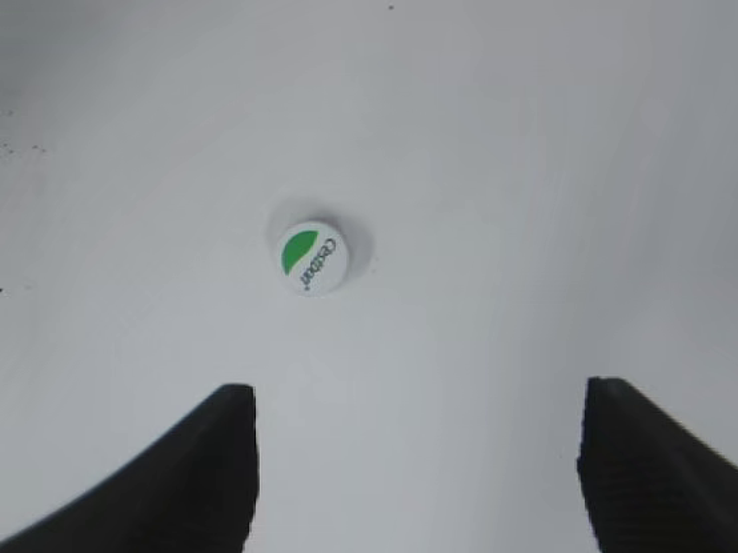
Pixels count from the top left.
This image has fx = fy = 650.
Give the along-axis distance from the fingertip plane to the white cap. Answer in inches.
5.8 inches.
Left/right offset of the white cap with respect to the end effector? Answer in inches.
Left: 1.6 inches.
